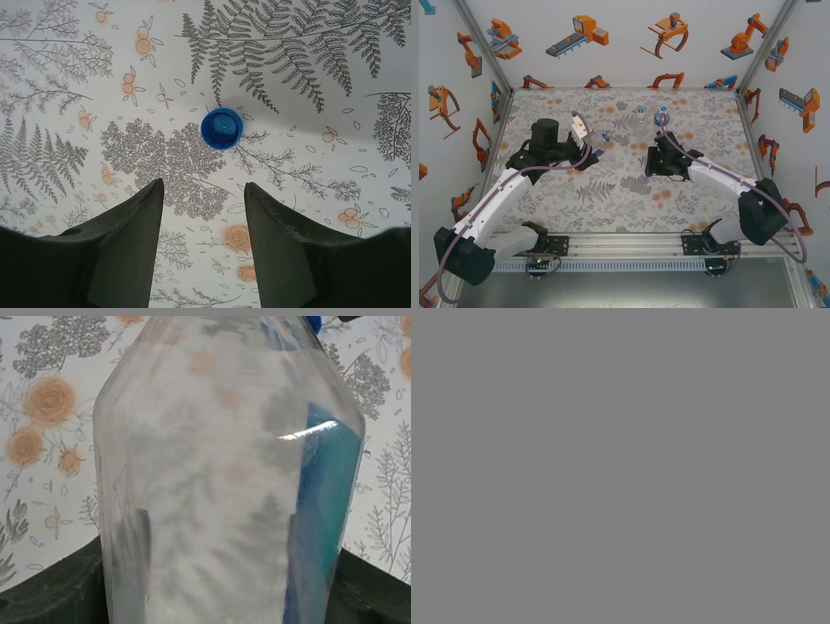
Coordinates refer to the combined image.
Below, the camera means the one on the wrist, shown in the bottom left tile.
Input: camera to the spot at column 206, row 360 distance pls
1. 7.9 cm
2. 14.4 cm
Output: 1. 7.9 cm
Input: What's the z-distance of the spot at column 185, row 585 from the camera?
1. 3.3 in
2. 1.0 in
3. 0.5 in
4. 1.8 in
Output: 1. 3.3 in
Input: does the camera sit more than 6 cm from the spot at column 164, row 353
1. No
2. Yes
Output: 2. Yes
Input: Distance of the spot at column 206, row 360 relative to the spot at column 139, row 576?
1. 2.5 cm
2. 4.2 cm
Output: 2. 4.2 cm
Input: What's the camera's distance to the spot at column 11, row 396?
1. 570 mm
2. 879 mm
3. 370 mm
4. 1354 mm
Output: 3. 370 mm
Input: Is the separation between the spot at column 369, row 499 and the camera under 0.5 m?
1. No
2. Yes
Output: 2. Yes
